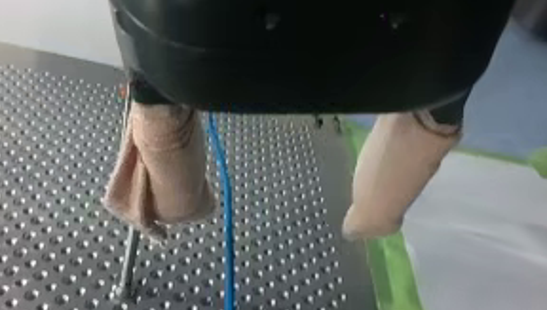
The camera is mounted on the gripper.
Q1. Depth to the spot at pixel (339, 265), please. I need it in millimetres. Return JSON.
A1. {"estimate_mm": 503}

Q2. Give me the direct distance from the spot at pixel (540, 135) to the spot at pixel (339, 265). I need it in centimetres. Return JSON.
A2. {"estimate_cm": 52.3}

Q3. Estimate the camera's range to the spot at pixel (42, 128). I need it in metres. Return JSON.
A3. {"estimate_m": 0.566}

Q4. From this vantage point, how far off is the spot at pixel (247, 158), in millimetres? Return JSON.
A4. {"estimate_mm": 616}

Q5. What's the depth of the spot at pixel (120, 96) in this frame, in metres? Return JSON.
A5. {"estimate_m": 0.664}

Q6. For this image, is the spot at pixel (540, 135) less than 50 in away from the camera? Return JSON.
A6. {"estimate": true}

